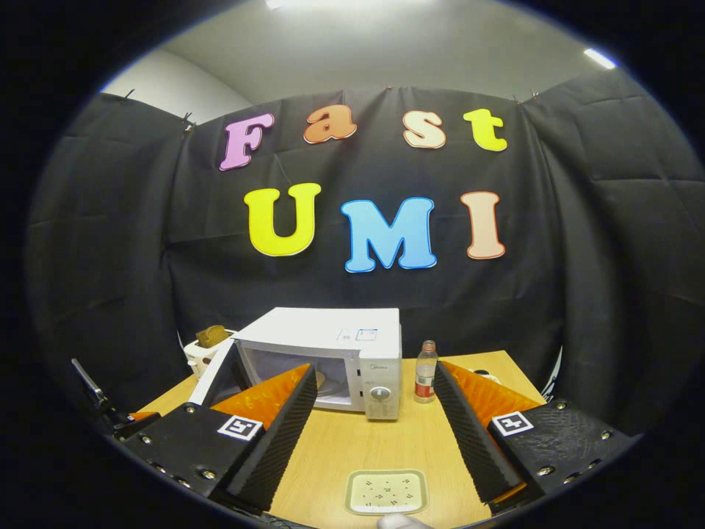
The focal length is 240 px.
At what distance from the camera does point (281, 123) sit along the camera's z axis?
34.46 inches

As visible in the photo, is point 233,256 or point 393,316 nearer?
point 393,316

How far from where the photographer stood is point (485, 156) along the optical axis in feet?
2.532

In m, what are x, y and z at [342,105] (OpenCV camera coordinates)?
(-0.064, -0.815, 0.840)

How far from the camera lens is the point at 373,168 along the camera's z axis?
2.775 feet

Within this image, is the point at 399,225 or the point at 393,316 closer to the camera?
the point at 393,316

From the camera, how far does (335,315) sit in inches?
25.59

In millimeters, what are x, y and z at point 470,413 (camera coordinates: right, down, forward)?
(51, 75, 75)

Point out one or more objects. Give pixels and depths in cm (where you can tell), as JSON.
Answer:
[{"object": "bottle", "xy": [425, 371], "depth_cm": 49.3}, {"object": "microwave", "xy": [323, 360]}]

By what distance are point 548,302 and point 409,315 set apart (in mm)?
613

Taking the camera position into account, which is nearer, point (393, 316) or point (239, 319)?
point (393, 316)

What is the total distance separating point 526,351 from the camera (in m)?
0.740

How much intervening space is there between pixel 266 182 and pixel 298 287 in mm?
514

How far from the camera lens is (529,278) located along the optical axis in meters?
0.749

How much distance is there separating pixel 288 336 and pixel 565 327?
95.0 centimetres

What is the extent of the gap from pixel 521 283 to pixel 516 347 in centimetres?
30.9

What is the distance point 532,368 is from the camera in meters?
0.732

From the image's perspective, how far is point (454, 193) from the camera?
0.807m
